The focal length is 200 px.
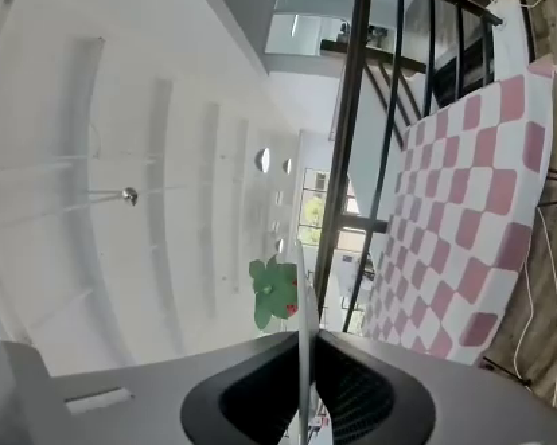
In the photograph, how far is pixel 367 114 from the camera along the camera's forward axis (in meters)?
2.072

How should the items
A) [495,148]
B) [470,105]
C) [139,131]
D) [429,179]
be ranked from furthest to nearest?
[139,131]
[429,179]
[470,105]
[495,148]

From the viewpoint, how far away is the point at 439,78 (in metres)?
1.470

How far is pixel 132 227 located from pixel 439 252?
350.1 cm

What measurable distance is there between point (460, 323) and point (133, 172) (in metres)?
3.539

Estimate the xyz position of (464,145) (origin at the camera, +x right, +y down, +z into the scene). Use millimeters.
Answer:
(422, -185, 336)

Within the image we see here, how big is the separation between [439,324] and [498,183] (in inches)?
13.20

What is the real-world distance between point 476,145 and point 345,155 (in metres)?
0.583

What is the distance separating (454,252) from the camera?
349 mm

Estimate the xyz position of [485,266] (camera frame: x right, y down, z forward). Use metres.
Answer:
(0.366, 0.080, 0.248)

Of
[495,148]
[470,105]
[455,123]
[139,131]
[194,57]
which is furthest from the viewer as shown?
[139,131]

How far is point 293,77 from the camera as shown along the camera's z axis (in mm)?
3010

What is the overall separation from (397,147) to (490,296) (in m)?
2.289

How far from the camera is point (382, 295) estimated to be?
732 mm

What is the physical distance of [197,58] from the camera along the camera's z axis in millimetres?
2252

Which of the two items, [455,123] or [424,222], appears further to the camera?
[424,222]

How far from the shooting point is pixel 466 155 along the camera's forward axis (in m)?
0.330

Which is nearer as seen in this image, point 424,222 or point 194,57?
point 424,222

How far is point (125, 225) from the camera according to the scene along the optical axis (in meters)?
2.652

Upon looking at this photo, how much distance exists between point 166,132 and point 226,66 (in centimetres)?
138.7

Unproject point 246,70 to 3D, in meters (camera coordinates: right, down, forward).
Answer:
(-0.513, -2.138, 2.540)

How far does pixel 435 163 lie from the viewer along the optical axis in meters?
0.469

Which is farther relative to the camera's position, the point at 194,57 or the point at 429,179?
the point at 194,57
